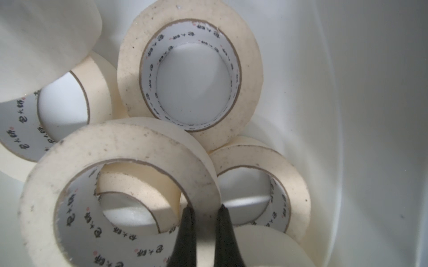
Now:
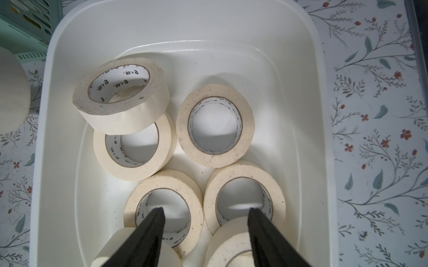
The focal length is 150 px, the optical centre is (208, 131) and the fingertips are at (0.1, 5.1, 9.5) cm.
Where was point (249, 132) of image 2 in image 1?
[253, 89]
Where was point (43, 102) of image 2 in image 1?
out of view
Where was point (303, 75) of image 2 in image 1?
out of view
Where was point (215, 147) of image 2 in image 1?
[197, 118]
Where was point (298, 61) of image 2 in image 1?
out of view
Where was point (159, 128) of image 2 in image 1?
[86, 89]
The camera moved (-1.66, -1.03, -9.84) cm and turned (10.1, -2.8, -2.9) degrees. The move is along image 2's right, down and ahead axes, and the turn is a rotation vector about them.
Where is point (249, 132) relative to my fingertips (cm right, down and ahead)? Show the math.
In image 1: (253, 89)
Lens distortion: small, but non-square pixels can throw off triangulation
Depth ≈ 22.4 cm
Right of the camera = (x - centre x) * depth / focal length = (249 - 208) * 22.4 / 150 = 6.1 cm
Down from the camera = (y - centre y) * depth / focal length = (132 - 131) * 22.4 / 150 = 0.1 cm
From the fingertips = (right, down, depth) - fingertips = (6.1, 0.1, 22.4) - (0.1, 5.1, 9.5) = (6.0, -5.0, 12.9) cm
Between the fingers? no
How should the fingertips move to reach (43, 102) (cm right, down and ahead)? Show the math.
In image 1: out of view, so can't triangulate
Depth ≈ 19.3 cm
Right of the camera ≈ -21.3 cm
Down from the camera ≈ -3.5 cm
From the fingertips = (right, down, depth) - fingertips = (-21.3, -3.5, 19.3) - (0.1, 5.1, 9.5) = (-21.4, -8.6, 9.8) cm
Between the fingers? no
